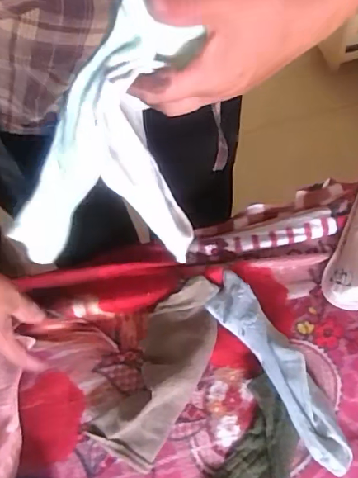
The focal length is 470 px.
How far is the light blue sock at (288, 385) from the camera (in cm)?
52.3
